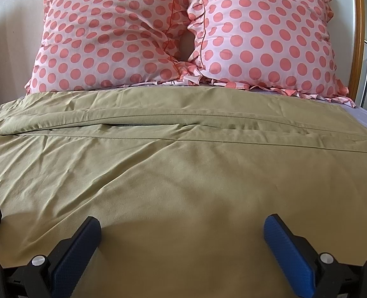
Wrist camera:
**Question:** Pixel (82, 27) is further than pixel (93, 262) by how much?
A) 12.2 in
B) 5.9 in
**Answer:** A)

**Question:** Judging by depth only, is pixel (188, 292) nearer to the viewer than pixel (113, 139)?
A) Yes
B) No
**Answer:** A)

**Question:** the depth at pixel (80, 54)?
A) 15.5 in
B) 7.6 in
C) 10.8 in
D) 5.3 in
**Answer:** A)

**Question:** Give me the range from the camera to pixel (115, 259).
A) 5.4 in
B) 3.6 in
C) 1.7 in
D) 2.5 in
**Answer:** B)

**Question:** How far does the camera sit from pixel (134, 94)?
A) 12.2 in
B) 21.6 in
**Answer:** A)

**Question:** Estimate the real-world distance between pixel (80, 54) and pixel (115, 259).
A) 10.6 in
B) 18.7 in
**Answer:** B)

**Question:** What is the distance between pixel (82, 27) and pixel (93, 262), measured point to point?
A) 76.8 in
B) 11.2 in
C) 40.5 in
D) 21.3 in
**Answer:** D)

**Question:** Tell me the distance between pixel (188, 292) and pixel (113, 139).
A) 14.4 in
B) 6.8 in
**Answer:** B)

